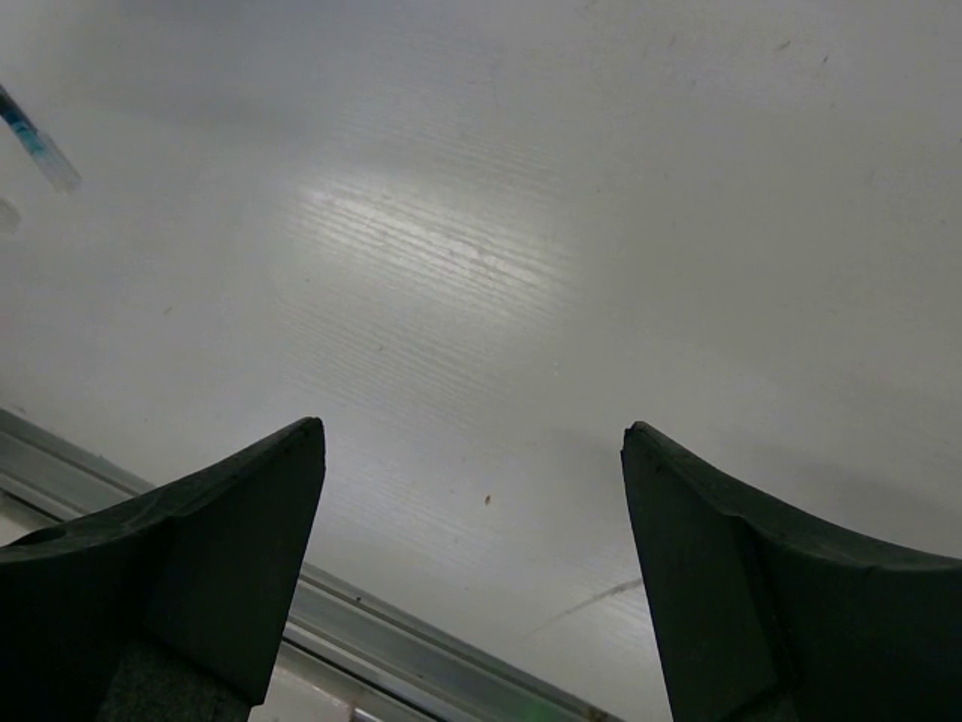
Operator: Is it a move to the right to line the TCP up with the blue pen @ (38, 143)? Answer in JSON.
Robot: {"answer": false}
